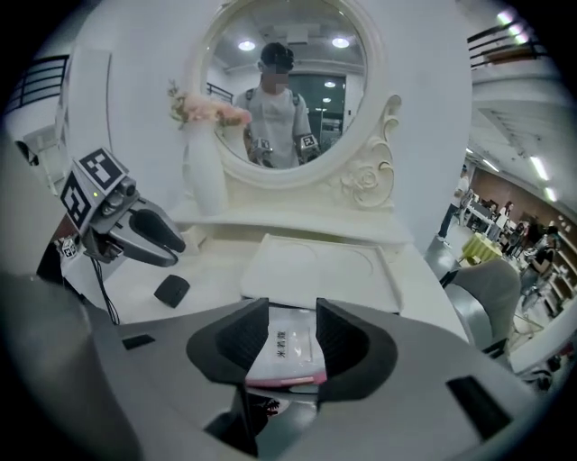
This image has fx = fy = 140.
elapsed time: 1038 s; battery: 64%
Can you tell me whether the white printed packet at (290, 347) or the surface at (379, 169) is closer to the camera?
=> the white printed packet at (290, 347)
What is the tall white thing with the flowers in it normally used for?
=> It's a vase, used for holding and displaying flowers.
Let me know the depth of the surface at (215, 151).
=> 11.3 inches
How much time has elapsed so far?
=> 1038 seconds
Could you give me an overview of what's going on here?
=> A gripper is holding a small white packet with printed writing in front of a cream-coloured vanity table with an ornate mirror. A tray and a vase of pink flowers are on the table, and a second gripper with black-and-white markers is at the left. The mirror shows a person in a white T-shirt, and more people are in the room at the right.
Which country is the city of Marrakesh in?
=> Marrakesh is in Morocco.
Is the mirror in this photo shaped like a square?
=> No, it's rounded.
